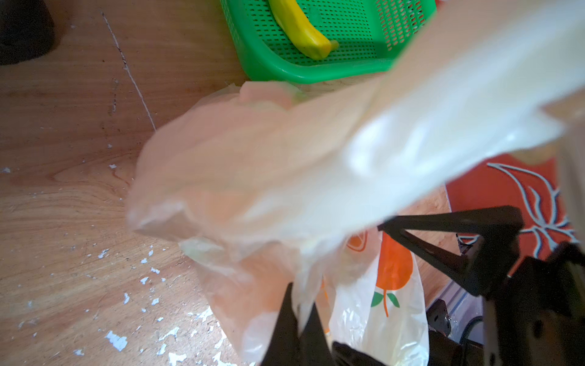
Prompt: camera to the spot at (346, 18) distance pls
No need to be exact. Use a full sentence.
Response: Looking through the camera, the spot at (346, 18) is about 37 cm away.

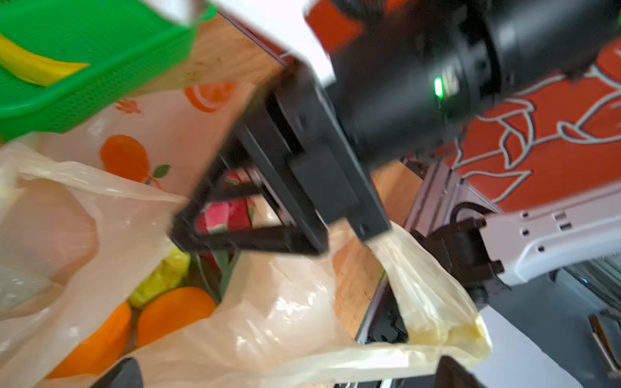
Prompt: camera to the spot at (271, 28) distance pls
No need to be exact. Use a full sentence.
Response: Looking through the camera, the spot at (271, 28) is about 11 cm away.

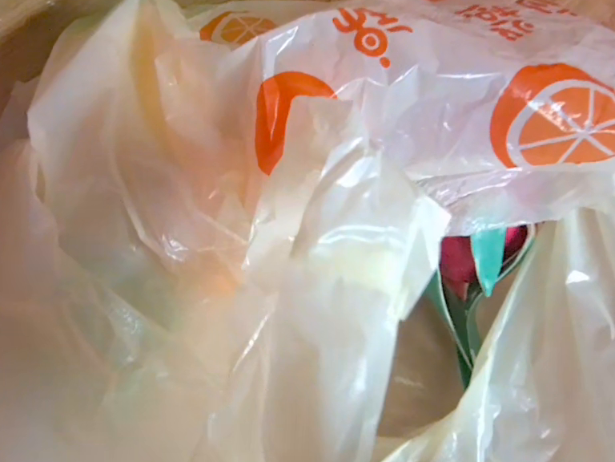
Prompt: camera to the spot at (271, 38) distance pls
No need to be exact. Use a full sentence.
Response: Looking through the camera, the spot at (271, 38) is about 21 cm away.

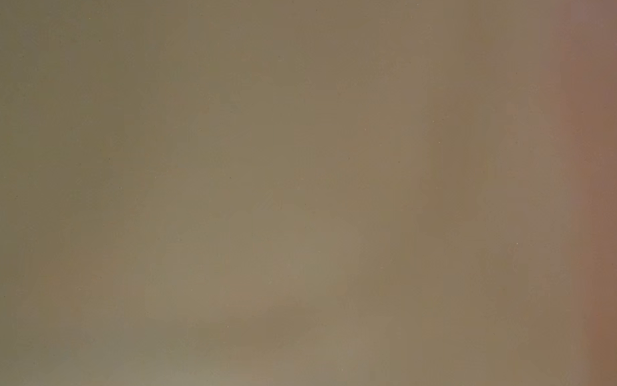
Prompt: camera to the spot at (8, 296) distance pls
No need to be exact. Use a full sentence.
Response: Looking through the camera, the spot at (8, 296) is about 12 cm away.

